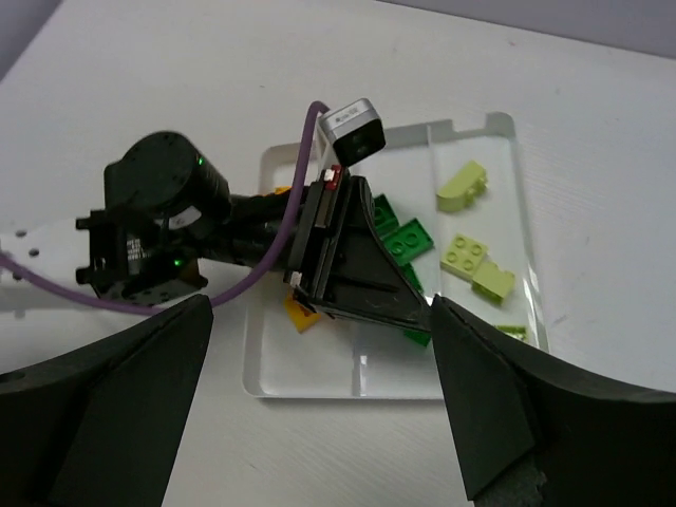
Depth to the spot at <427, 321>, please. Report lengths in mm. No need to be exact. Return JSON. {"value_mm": 263}
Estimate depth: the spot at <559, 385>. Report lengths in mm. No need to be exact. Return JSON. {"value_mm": 73}
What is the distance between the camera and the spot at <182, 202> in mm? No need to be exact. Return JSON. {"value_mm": 246}
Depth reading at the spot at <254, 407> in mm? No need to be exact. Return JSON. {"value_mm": 403}
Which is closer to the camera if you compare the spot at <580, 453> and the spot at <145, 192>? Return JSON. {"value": "spot at <580, 453>"}
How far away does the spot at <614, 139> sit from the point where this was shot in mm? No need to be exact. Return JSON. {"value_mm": 391}
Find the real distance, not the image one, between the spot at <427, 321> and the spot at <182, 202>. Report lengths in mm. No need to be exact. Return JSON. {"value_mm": 168}
